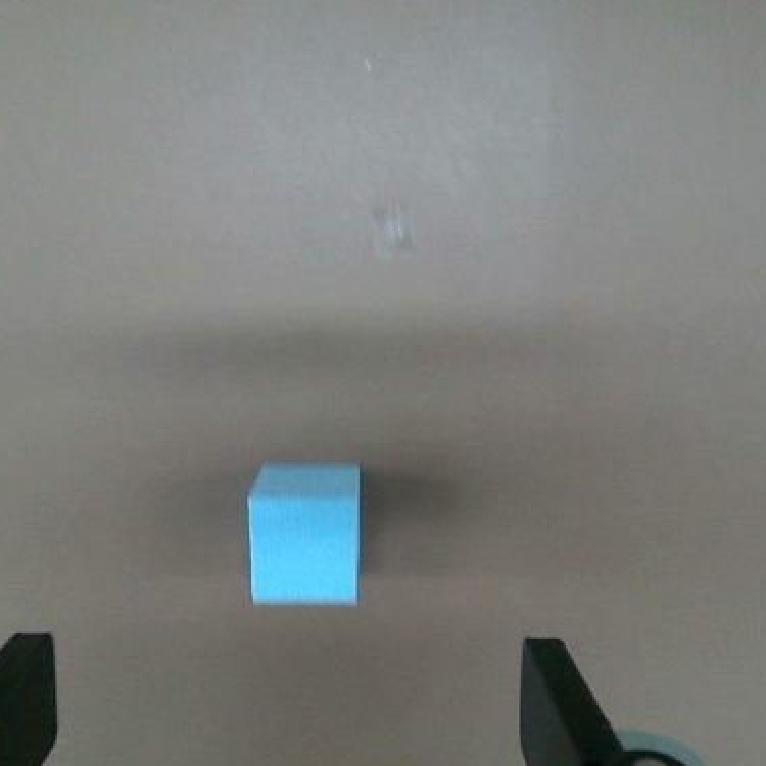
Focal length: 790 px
Query: How far into the scene is the block at (305, 538), counting from the camera?
A. 83.2cm B. 42.9cm
Result: B
Query: Confirm or deny: the block at (305, 538) is wider than 4.2cm.
A. Yes B. No
Result: A
